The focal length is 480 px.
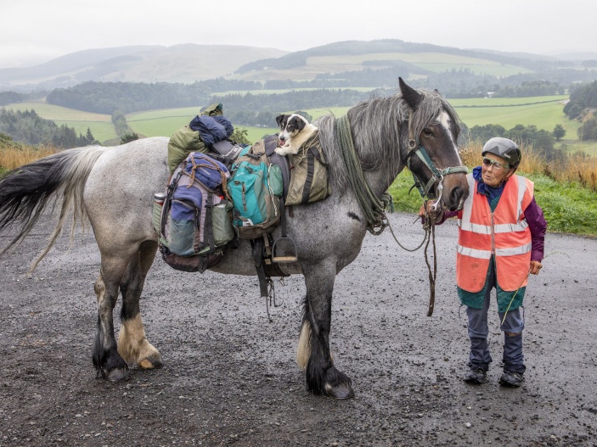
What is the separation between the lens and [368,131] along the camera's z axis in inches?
132

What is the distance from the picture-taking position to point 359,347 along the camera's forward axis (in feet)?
14.3

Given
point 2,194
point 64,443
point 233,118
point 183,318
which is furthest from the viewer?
point 233,118

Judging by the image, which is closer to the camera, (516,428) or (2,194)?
(516,428)

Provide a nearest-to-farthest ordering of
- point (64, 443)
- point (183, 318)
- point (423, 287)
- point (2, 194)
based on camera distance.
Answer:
point (64, 443), point (2, 194), point (183, 318), point (423, 287)

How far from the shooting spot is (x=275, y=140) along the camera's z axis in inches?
135

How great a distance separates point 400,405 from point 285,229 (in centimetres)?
150

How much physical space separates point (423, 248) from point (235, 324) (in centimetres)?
408

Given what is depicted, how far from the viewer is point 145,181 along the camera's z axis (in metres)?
3.63

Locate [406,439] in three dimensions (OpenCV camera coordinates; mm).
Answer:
(678, 1360, 2990)

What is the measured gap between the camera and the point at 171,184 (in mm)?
3377

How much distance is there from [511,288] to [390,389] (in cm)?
118

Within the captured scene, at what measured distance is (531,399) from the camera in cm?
347

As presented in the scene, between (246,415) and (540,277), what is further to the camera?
(540,277)

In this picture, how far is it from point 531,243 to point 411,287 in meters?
2.55

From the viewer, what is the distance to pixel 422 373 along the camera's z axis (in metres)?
3.85

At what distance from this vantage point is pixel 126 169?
368cm

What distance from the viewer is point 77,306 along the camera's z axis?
5.35 m

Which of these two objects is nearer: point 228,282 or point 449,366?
point 449,366

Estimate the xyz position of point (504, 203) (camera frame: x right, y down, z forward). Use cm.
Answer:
(151, -14, 349)

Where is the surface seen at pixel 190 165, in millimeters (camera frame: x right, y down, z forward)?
(-753, -403, 3326)

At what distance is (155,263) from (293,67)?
211 feet

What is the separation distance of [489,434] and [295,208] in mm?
1940
